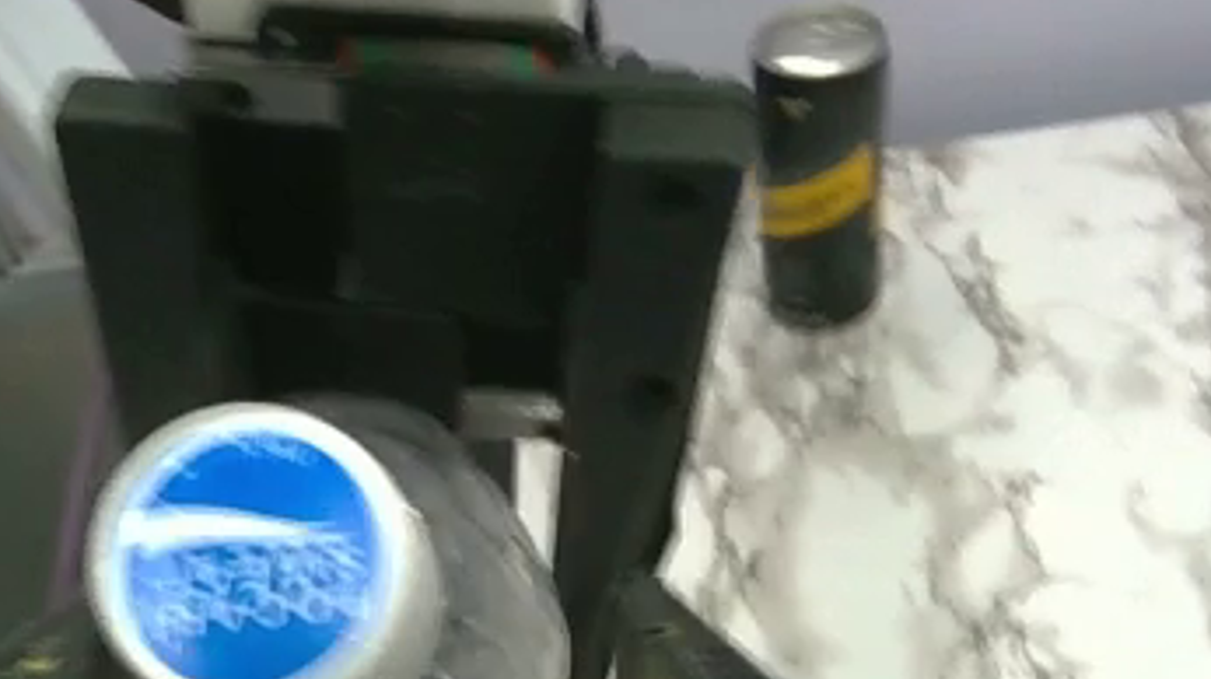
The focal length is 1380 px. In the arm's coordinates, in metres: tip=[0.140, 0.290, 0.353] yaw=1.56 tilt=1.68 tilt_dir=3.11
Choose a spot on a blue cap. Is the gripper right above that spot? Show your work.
Blue cap: at (260, 575)
Where the gripper would land: (373, 612)
Error right in the image ≈ -0.005 m
Error up in the image ≈ -0.014 m (measured parallel to the ground, though from here the point appears above the landing spot)
Image right, in the arm's axes = (cos(yaw), sin(yaw)) = (cos(1.56), sin(1.56)) = (0.011, 1.000)
Image up, in the arm's axes = (-sin(yaw), cos(yaw)) = (-1.000, 0.011)
Move = error right × image right + error up × image up = -0.005 × (0.011, 1.000) + (-0.014) × (-1.000, 0.011) = (0.014, -0.005) m
New position = tip + move = (0.140, 0.290) + (0.014, -0.005) = (0.154, 0.285) m
Distance to move = √(0.014² + (-0.005)²) = 0.015 m
Lined up (within 0.02 m)? 0.015 < 0.02, so yes
